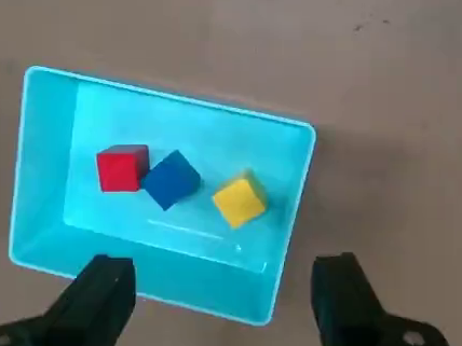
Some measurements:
> An arrow in the image starts at the yellow block located at [241, 197] and ends at the red block located at [123, 164]. Ignoring vertical movement, which way does it point, left or right?
left
> If the wrist camera were rolled a full turn about its viewing axis before the shot, which side of the yellow block located at [241, 197] would the red block located at [123, 164] appear on, left or right?
left
